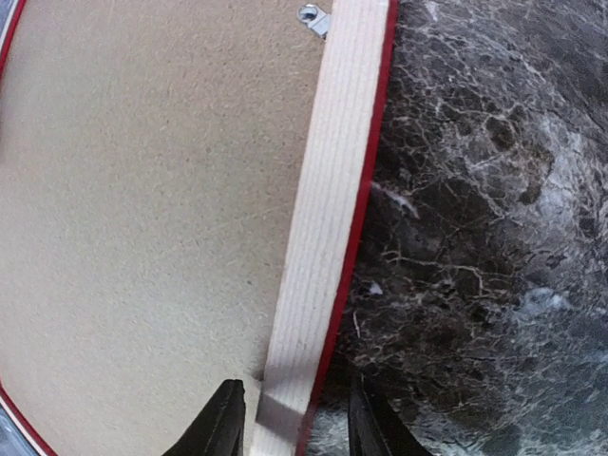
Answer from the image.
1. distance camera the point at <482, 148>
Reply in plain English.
From the look of it, the point at <482, 148> is 84 mm from the camera.
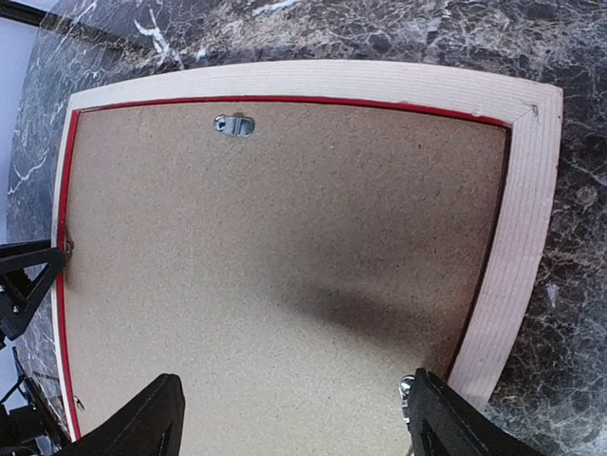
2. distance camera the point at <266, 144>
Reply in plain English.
From the look of it, the point at <266, 144> is 127 mm from the camera.
